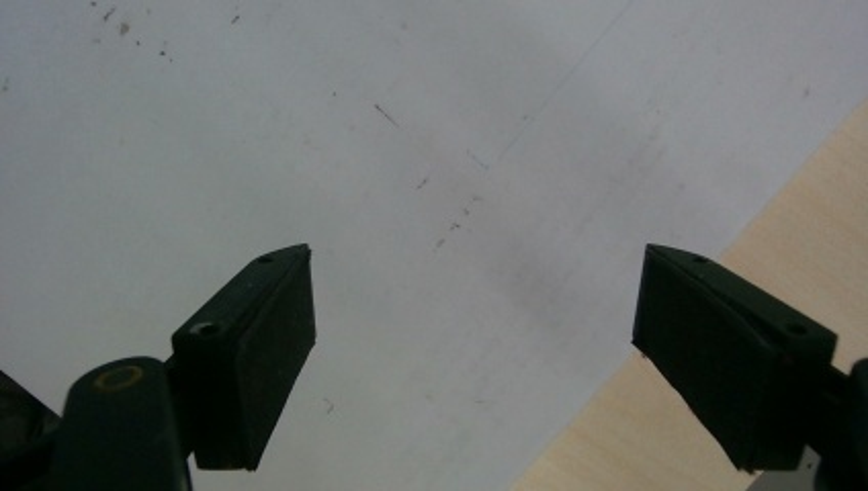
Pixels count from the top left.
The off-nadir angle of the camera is 4 degrees.
